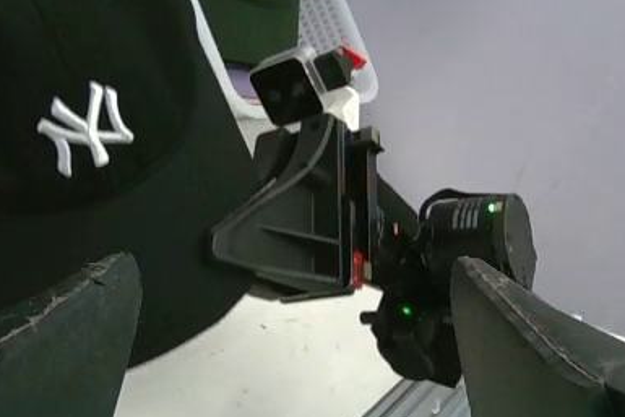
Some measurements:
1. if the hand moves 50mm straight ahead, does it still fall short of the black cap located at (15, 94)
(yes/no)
yes
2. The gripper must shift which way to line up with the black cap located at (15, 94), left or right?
left
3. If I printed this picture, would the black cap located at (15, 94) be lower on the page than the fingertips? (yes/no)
no
